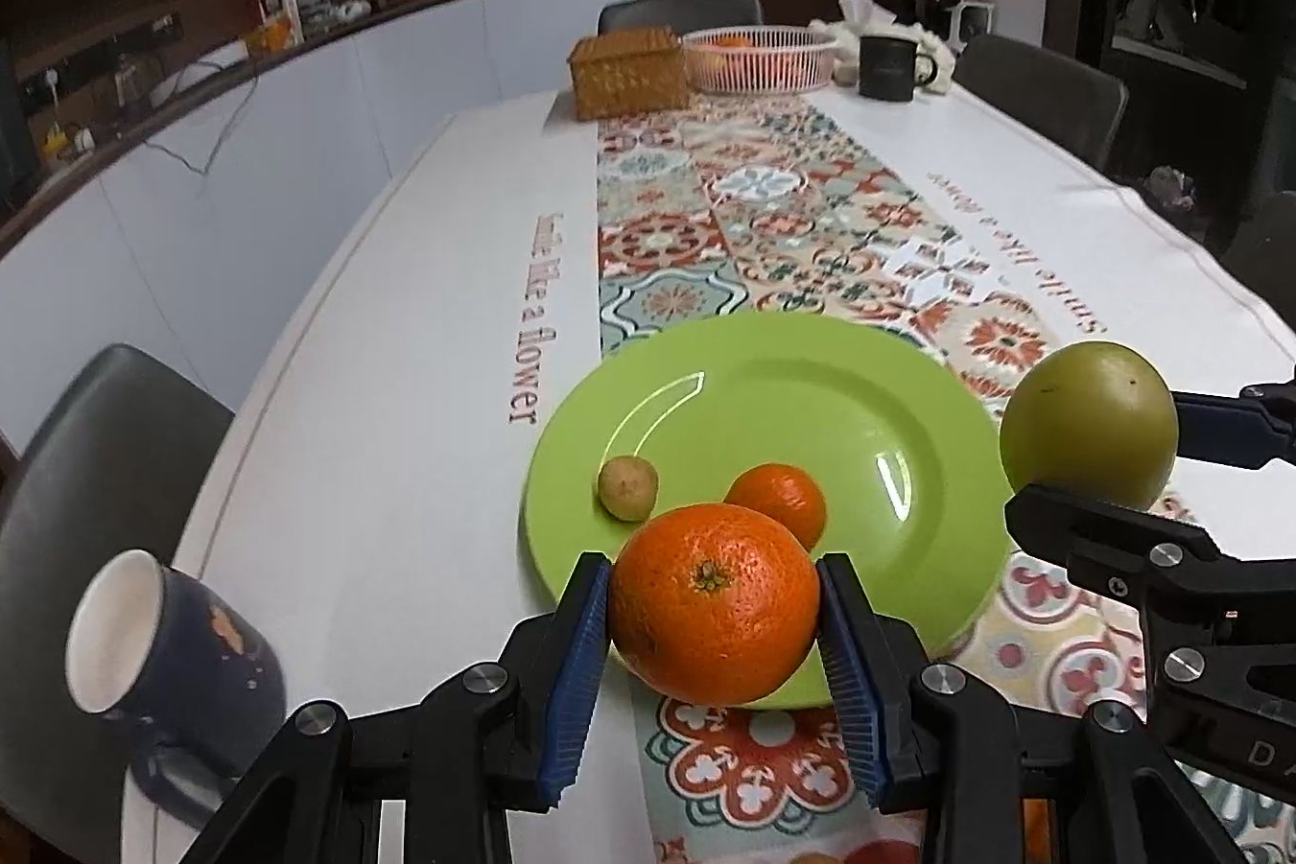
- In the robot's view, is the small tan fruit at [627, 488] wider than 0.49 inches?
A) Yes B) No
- A) Yes
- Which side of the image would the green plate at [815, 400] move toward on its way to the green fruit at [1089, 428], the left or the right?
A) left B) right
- B) right
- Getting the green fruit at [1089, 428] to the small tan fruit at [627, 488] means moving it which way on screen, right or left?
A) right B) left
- B) left
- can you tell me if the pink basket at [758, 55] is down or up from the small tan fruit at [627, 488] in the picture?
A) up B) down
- A) up
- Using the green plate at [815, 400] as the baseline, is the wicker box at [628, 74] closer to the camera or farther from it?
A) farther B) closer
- A) farther
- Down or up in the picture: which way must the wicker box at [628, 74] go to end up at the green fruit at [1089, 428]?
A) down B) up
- A) down
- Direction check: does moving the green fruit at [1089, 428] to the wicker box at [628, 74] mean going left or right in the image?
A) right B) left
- B) left
